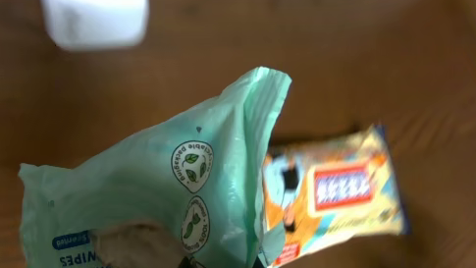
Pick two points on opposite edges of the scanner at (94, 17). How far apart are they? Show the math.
Physical size ≈ 8.8 cm
Edges: (44, 17), (147, 17)
Apparent size = 147 − 44 = 103 px
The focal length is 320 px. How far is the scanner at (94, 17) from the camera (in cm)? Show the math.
Depth = focal length × physical size ÷ apparent size = 320 × 8.8 ÷ 103 = 27.3 cm
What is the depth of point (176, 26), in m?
0.37
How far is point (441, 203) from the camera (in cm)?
45.9
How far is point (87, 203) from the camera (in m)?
0.12
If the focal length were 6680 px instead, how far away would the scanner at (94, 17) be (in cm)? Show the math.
Depth = focal length × physical size ÷ apparent size = 6680 × 8.8 ÷ 103 = 570.7 cm
